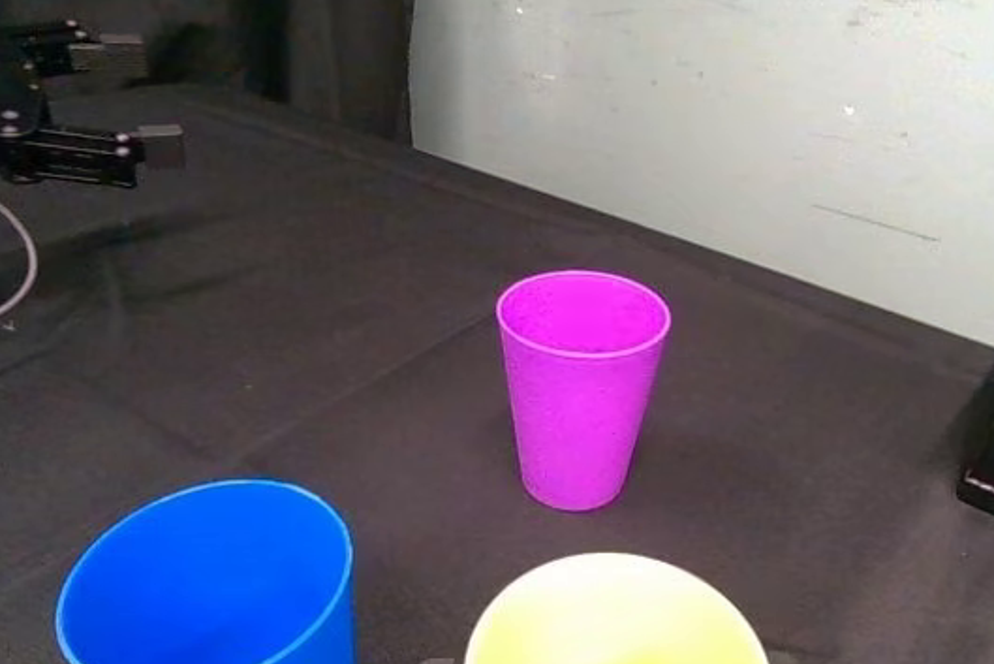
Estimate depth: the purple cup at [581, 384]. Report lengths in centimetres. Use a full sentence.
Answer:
The purple cup at [581, 384] has a depth from the camera of 25.6 centimetres.
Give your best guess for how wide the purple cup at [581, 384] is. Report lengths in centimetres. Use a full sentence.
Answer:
The physical width of the purple cup at [581, 384] comes out to 5.4 centimetres.
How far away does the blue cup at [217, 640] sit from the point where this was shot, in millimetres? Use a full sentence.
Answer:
Along the camera's viewing axis, the blue cup at [217, 640] is 217 millimetres out.
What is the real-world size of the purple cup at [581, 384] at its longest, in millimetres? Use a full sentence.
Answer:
At full length, the purple cup at [581, 384] measures close to 97 millimetres.
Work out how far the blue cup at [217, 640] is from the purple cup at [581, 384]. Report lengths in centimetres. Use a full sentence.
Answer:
The estimated distance from the purple cup at [581, 384] to the blue cup at [217, 640] is 13.9 centimetres.
